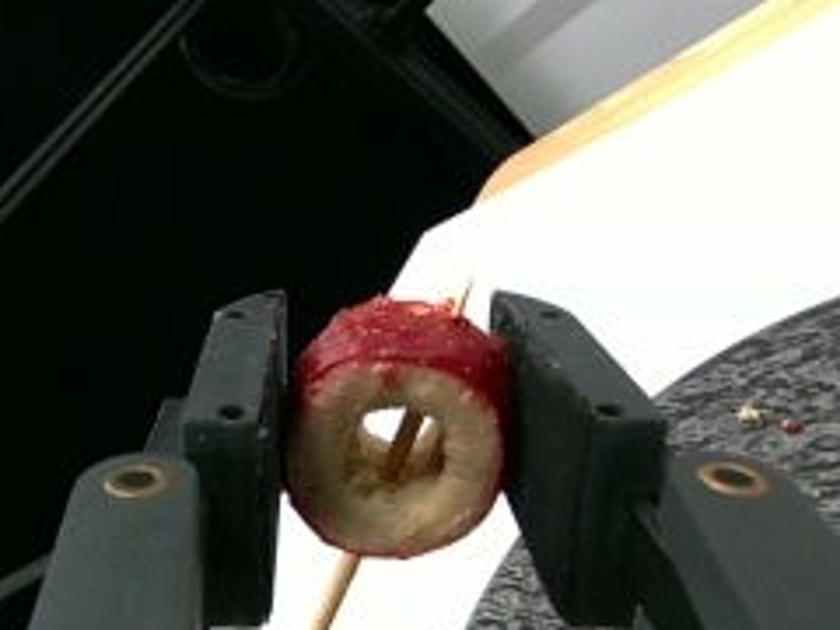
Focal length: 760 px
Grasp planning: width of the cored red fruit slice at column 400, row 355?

1.0 in

